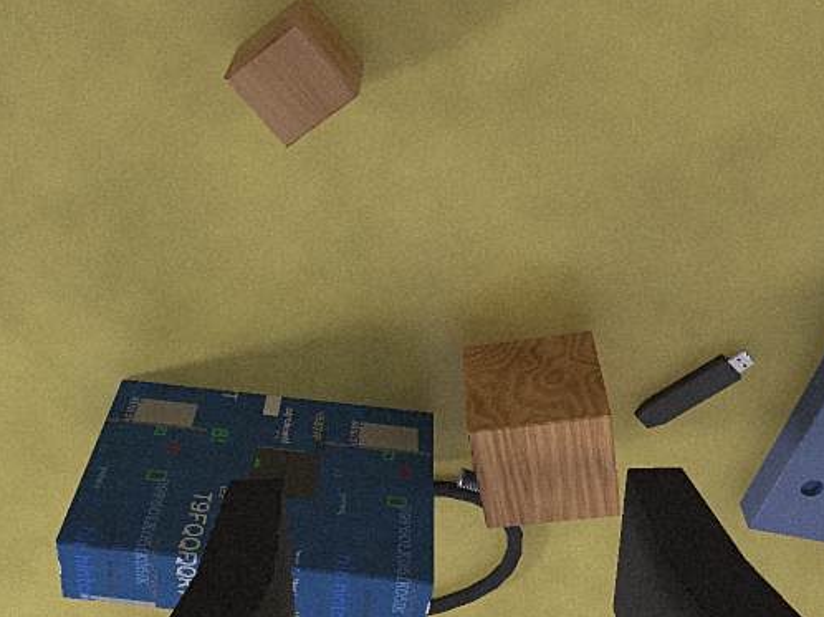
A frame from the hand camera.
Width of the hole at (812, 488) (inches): 0.3
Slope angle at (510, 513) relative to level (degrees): 0
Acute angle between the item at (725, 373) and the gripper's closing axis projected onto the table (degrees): 43
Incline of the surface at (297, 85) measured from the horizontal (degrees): 0
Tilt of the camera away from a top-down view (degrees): 35
